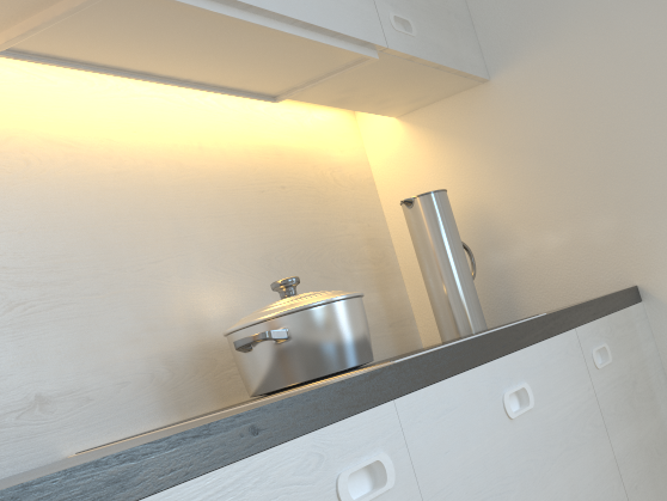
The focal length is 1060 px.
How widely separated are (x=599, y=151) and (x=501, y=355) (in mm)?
1083

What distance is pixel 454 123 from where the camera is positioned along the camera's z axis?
8.86 feet

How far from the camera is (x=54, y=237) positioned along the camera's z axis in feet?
5.67

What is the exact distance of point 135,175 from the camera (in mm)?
1953

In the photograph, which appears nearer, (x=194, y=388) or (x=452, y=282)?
(x=194, y=388)

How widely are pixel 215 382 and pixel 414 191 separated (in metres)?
0.98

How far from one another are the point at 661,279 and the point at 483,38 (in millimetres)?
750

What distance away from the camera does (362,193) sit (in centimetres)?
273

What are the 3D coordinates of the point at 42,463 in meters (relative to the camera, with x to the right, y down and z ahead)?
(-0.42, 0.31, 1.57)

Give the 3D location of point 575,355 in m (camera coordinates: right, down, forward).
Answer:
(0.44, 0.19, 1.91)

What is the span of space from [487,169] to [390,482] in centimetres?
158

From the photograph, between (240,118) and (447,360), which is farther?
(240,118)

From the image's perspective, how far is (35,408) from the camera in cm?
159

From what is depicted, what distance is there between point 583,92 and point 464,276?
1.77 ft

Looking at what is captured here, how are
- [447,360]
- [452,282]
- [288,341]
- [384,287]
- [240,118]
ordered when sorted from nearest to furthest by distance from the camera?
1. [447,360]
2. [288,341]
3. [240,118]
4. [452,282]
5. [384,287]

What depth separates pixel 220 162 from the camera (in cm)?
221

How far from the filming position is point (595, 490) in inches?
70.4

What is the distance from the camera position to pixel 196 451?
92cm

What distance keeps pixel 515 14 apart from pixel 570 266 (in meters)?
0.64

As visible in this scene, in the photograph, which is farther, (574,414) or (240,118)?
(240,118)

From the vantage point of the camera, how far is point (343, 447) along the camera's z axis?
1.13 metres

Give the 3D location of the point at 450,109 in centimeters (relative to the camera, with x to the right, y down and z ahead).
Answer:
(30, -36, 271)

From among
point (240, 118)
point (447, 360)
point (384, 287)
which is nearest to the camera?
point (447, 360)
